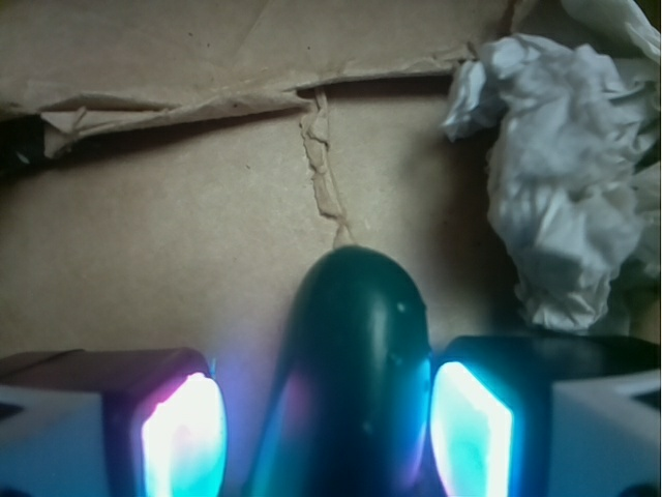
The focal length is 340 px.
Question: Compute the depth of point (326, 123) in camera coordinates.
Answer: Maybe 7.5 centimeters.

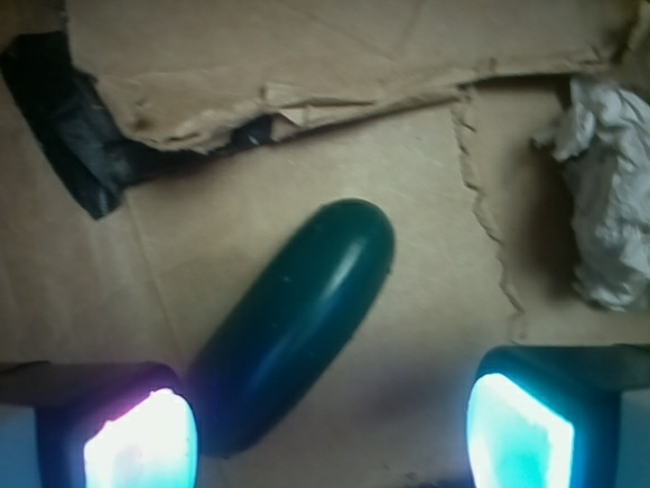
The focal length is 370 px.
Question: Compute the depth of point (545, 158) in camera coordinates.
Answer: Maybe 10.8 centimeters.

